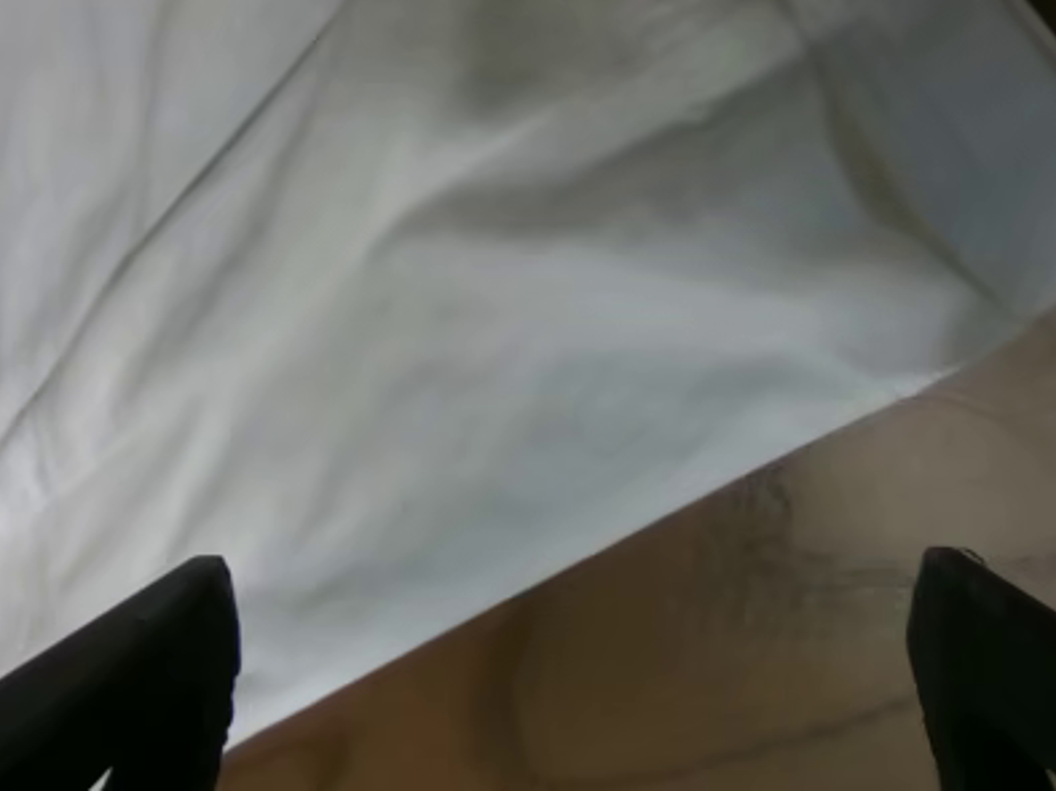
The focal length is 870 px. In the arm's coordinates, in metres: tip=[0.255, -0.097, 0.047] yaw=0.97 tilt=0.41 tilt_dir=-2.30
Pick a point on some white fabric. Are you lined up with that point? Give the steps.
White fabric: pixel (363, 189)
Where the gripper would land: (710, 391)
Error right in the image: about -0.067 m
Error up in the image: about 0.028 m
Image right, in the arm's axes = (cos(yaw), sin(yaw)) = (cos(0.97), sin(0.97)) = (0.565, 0.825)
Image up, in the arm's axes = (-sin(yaw), cos(yaw)) = (-0.825, 0.565)
Move = error right * image right + error up * image up = -0.067 * (0.565, 0.825) + 0.028 * (-0.825, 0.565) = (-0.061, -0.039) m
Goal = tip + move = (0.255, -0.097) + (-0.061, -0.039) = (0.194, -0.136) m
Distance to move = sqrt((-0.061)^2 + (-0.039)^2) = 0.072 m
Lined up (within 0.02 m)? 0.072 >= 0.02, so no
